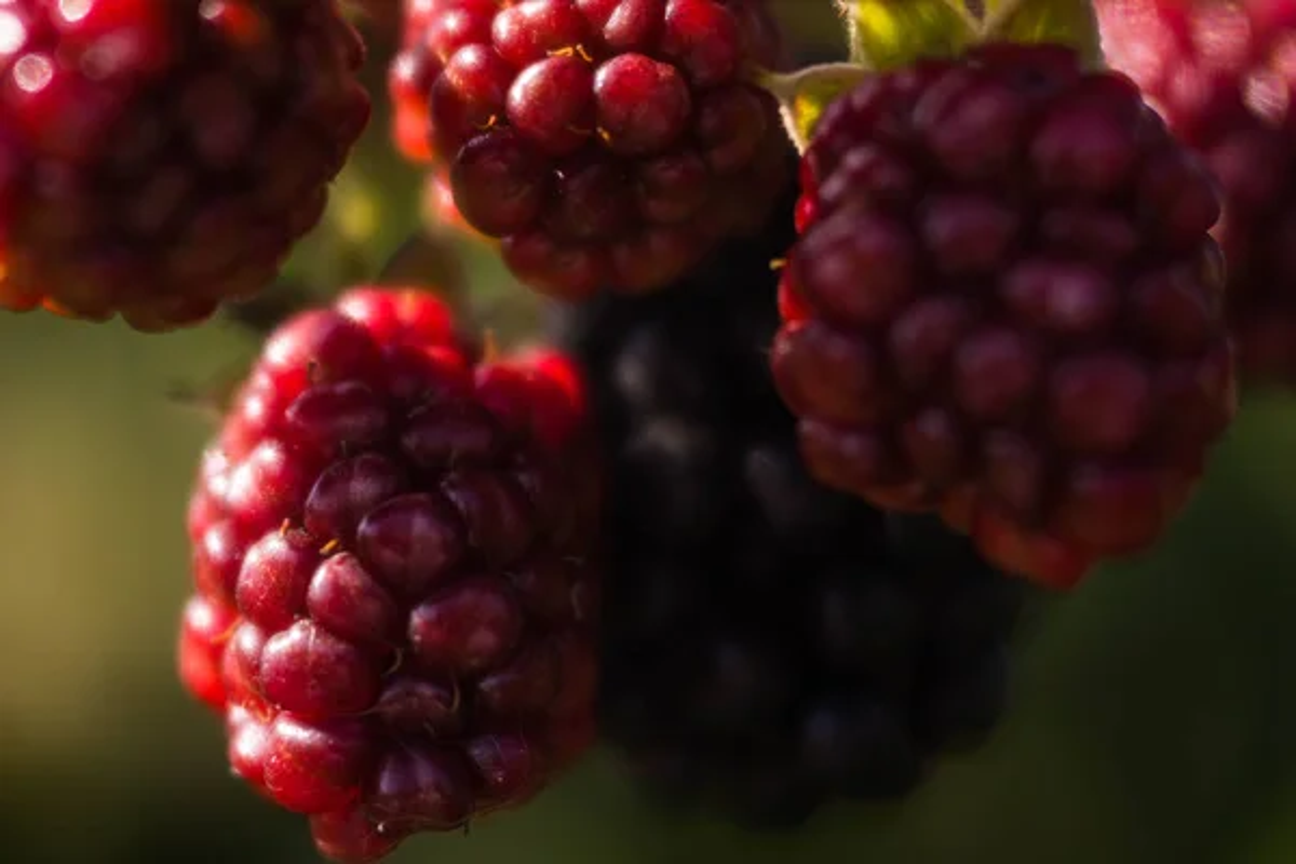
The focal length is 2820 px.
the blackberry at 767,575 grasp width: 1.6 cm.
object width the red unripe blackberry at 1007,305: 1.9 cm.
depth order the blackberry at 767,575 vs the red unripe blackberry at 1007,305 - farther: The blackberry.
